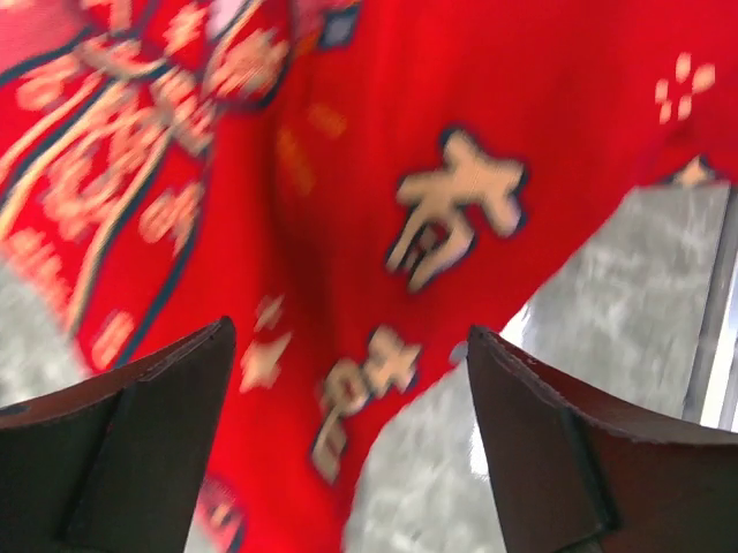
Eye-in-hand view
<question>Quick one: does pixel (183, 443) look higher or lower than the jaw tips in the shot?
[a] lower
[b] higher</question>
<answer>[a]</answer>
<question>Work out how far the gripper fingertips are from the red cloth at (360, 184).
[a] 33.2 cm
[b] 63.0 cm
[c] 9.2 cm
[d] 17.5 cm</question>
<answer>[c]</answer>
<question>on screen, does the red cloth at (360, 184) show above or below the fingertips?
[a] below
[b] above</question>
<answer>[b]</answer>
